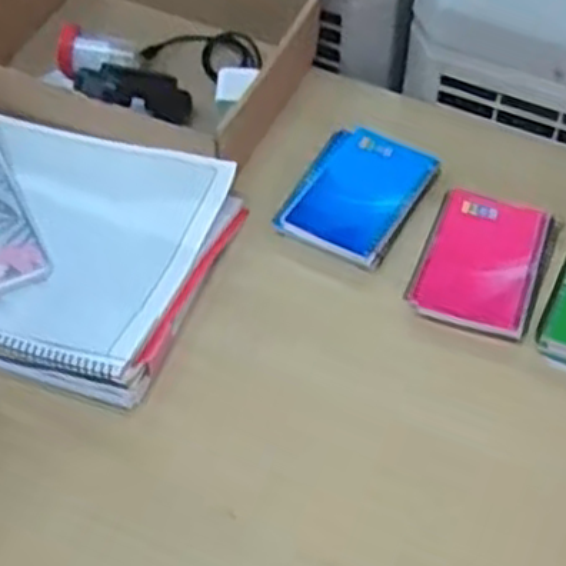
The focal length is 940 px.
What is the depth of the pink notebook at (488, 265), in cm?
75.9
